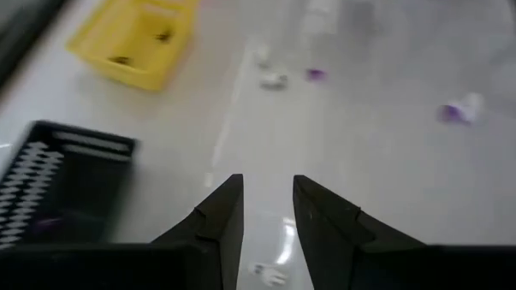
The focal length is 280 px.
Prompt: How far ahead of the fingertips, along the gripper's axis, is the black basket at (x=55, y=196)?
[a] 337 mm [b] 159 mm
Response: [b] 159 mm

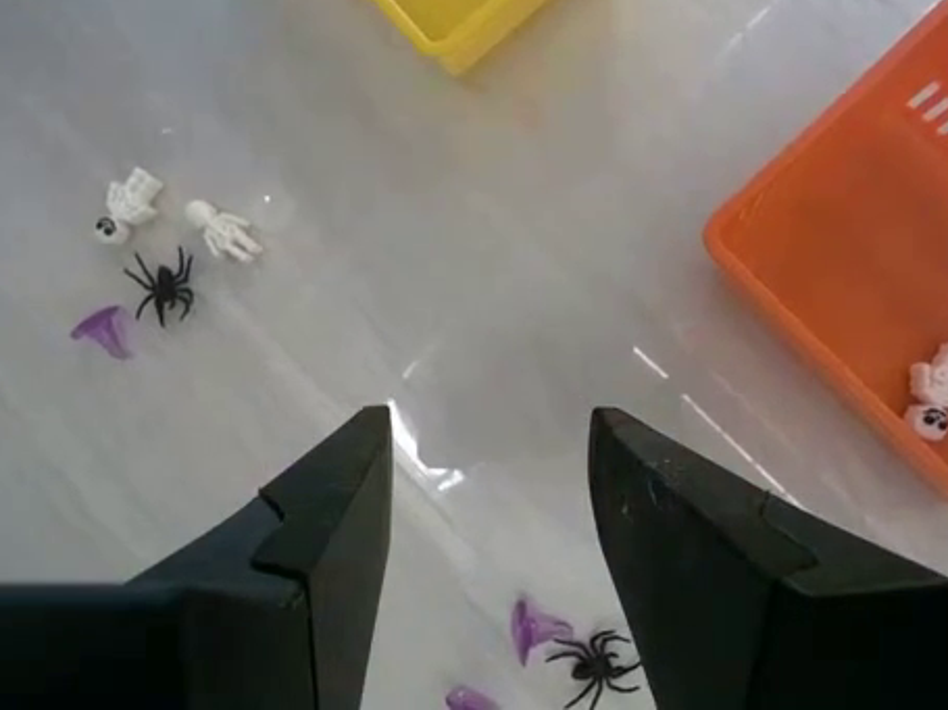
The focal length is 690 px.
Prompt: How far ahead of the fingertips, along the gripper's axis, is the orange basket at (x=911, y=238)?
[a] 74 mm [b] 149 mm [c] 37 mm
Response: [b] 149 mm

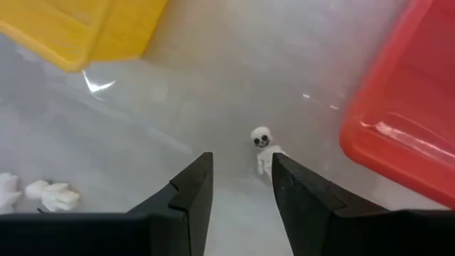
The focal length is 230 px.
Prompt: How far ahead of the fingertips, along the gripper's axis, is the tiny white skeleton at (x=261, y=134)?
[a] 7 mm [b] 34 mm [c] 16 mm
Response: [b] 34 mm

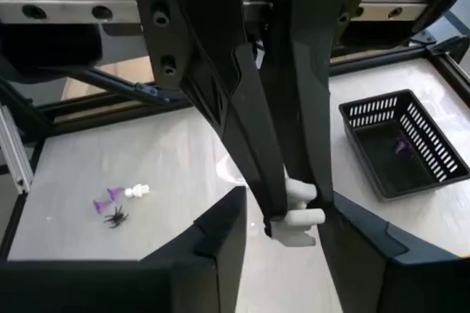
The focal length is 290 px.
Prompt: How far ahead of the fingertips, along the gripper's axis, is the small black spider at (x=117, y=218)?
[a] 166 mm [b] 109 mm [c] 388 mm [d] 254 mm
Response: [d] 254 mm

